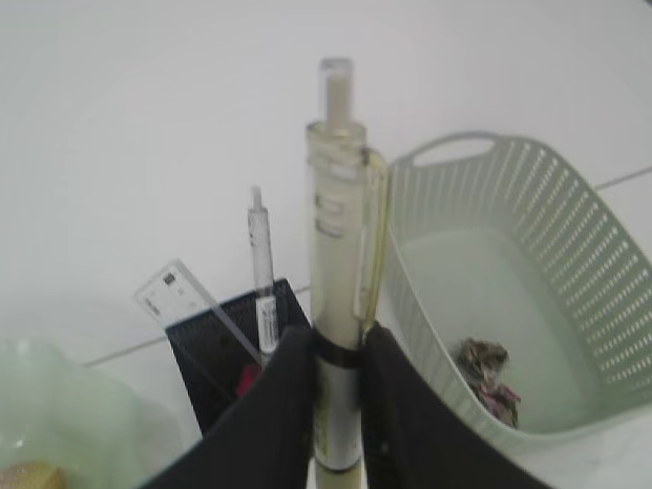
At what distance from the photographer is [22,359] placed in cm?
33.5

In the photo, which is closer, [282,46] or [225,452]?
[225,452]

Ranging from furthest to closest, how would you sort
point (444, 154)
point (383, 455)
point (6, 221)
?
point (444, 154)
point (6, 221)
point (383, 455)

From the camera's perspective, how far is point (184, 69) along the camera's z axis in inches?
22.47

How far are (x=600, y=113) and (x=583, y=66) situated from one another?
0.262 ft

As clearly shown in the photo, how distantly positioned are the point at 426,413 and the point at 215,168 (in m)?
0.438

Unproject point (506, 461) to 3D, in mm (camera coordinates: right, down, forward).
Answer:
(24, 29, 70)

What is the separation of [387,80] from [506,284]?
272 mm

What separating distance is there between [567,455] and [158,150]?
0.427m

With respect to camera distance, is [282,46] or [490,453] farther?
[282,46]

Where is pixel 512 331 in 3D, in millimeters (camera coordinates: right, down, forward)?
(146, 68, 407)

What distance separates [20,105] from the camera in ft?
1.738

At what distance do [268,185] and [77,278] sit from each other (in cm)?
17.9

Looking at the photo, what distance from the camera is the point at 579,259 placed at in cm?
39.9

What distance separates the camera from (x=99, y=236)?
44.4 cm

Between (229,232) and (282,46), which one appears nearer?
(229,232)

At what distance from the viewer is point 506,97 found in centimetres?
56.4

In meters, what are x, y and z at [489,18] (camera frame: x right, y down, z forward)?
(0.206, -0.285, 0.647)

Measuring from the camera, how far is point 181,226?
1.486 feet

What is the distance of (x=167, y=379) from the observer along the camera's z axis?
37.6 cm

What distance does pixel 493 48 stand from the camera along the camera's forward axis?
2.009ft

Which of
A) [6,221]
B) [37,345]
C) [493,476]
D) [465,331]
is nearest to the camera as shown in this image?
[493,476]

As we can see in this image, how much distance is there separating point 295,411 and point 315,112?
1.589 feet
